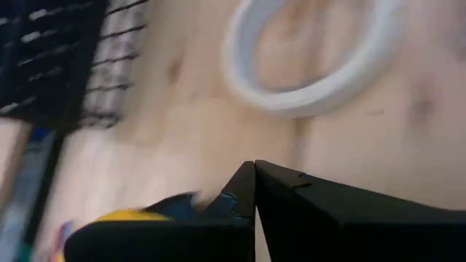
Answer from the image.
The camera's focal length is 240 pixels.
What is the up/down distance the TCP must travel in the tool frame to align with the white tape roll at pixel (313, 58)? up 4.9 cm
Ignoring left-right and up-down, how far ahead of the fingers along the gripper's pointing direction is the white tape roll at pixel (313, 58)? 5.3 cm
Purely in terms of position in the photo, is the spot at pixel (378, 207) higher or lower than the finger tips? lower
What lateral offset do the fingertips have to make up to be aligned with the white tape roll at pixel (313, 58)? right 3.7 cm
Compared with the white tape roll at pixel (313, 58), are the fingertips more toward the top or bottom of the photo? bottom
